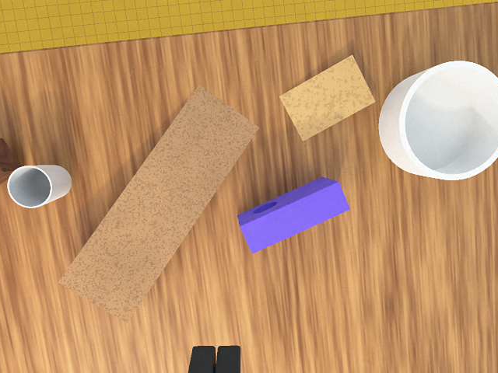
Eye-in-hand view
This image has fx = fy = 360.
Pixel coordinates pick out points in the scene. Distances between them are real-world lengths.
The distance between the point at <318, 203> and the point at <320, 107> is 0.092 meters.
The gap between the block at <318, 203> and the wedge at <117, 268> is 0.029 meters.
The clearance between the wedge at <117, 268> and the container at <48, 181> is 0.041 meters.
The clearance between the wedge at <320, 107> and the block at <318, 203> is 0.038 meters.
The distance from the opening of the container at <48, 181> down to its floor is 0.035 meters.
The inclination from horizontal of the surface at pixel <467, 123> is 0 degrees.
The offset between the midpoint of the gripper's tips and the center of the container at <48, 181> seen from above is 0.151 meters.
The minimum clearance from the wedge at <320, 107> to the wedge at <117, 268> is 0.029 meters.
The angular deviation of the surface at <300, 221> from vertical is 90 degrees.
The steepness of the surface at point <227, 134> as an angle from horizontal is 10 degrees.
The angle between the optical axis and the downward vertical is 8 degrees.
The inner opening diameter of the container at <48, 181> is 0.031 meters.
